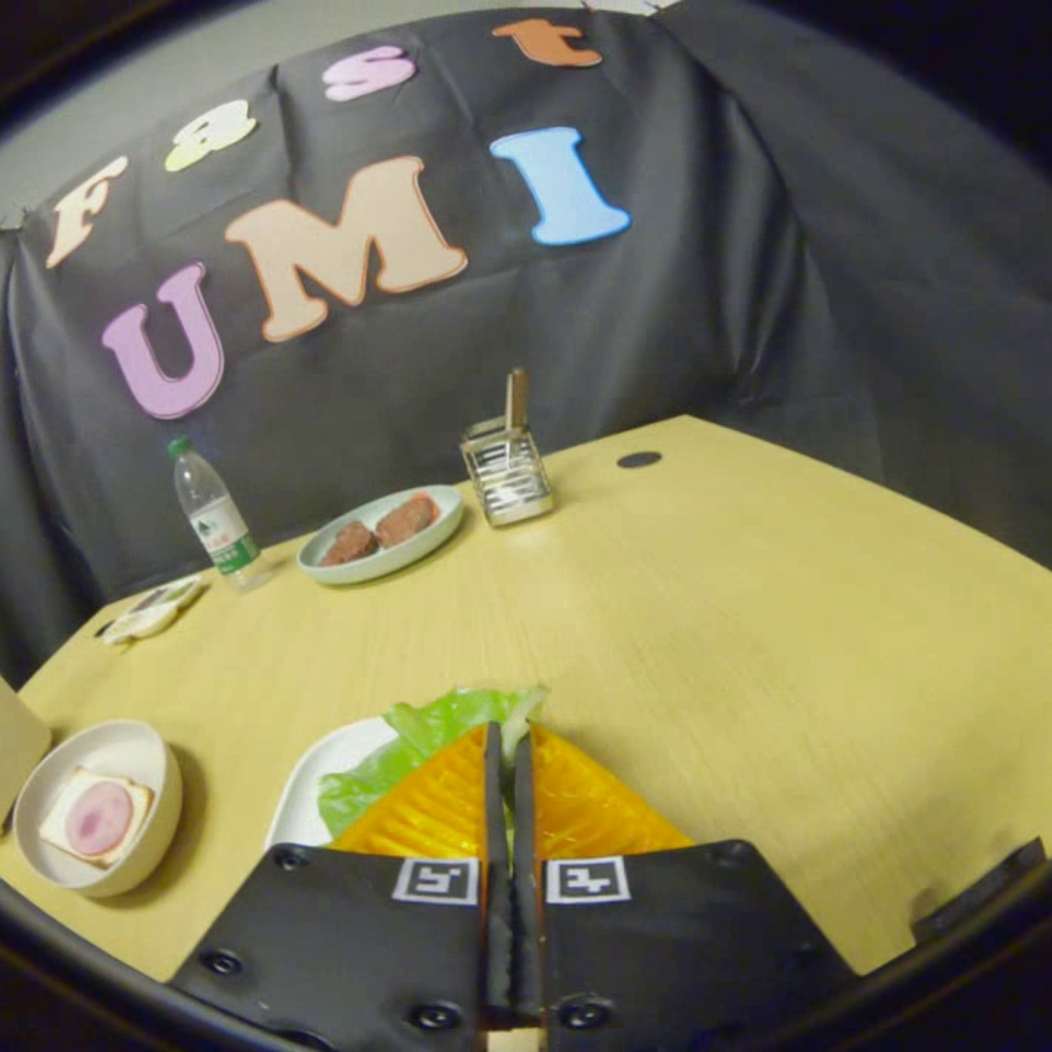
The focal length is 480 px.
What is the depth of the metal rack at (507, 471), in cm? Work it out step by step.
Actual size ≈ 8.0 cm
Edges: (462, 458), (533, 443)
Size in the image = √((533 - 462)² + (458 - 443)²) = 73 px
Distance from the camera = focal length · actual size / size in the image = 480 · 8.0 / 73 = 52.6 cm
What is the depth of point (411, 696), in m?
0.293
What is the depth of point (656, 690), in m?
0.235
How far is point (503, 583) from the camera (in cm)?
40.5
